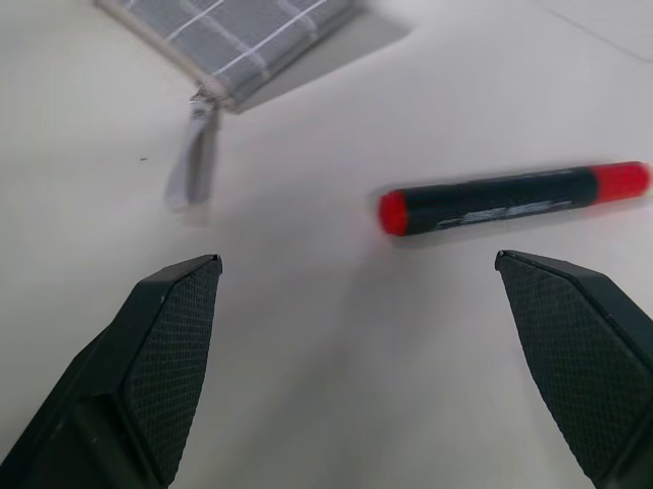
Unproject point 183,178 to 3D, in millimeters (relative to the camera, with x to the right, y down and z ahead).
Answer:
(-56, -27, 163)

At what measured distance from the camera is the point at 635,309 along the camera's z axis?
66 millimetres

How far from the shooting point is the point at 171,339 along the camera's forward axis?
7.0 cm

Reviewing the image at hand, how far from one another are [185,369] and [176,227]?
0.279 ft

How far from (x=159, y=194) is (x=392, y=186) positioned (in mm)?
96

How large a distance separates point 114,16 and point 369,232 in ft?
0.600

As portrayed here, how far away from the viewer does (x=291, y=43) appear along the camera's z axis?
0.653 ft

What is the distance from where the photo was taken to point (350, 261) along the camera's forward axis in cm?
15.2

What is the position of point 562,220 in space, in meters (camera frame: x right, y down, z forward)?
(0.106, -0.010, 0.175)

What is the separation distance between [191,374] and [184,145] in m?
0.121

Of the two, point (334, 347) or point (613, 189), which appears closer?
point (334, 347)

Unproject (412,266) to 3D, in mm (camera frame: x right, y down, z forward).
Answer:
(35, 9, 153)

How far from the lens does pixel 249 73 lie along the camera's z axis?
0.617 ft

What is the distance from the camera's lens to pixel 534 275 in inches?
3.40

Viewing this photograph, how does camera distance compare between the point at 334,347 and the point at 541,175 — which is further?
the point at 541,175

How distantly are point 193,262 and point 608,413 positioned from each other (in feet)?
0.279

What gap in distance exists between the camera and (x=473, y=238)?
164 millimetres

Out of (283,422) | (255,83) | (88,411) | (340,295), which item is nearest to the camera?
(88,411)

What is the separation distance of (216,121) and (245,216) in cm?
5.3

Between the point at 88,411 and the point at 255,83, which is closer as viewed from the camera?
the point at 88,411

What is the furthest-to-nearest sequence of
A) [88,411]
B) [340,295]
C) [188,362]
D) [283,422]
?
[340,295]
[283,422]
[188,362]
[88,411]

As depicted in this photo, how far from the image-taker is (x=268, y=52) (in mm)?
194

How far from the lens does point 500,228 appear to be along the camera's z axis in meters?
0.169
